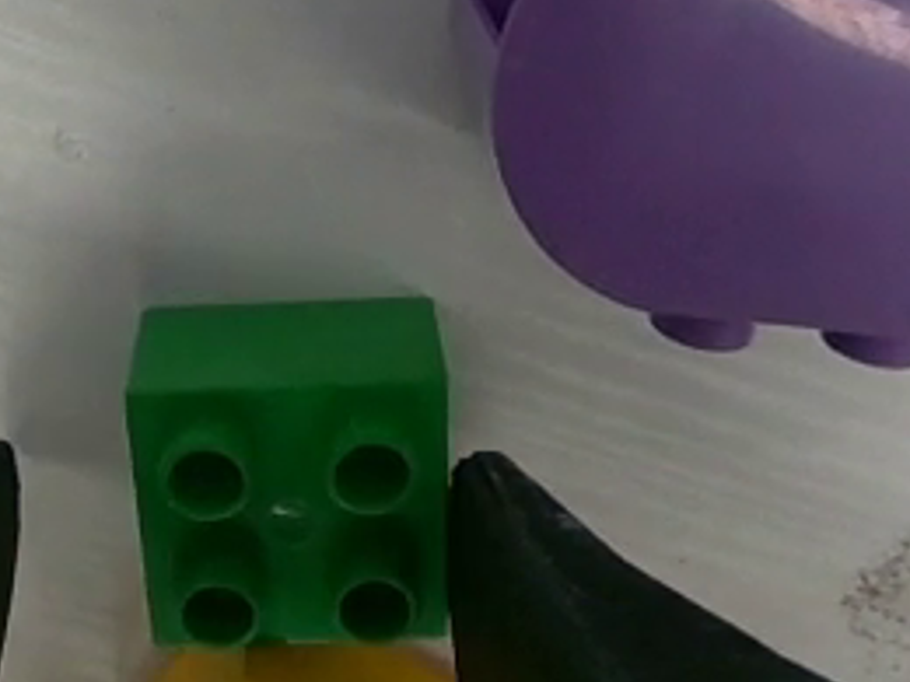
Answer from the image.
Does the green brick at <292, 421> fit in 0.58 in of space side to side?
no
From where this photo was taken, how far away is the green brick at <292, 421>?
about 5.1 in
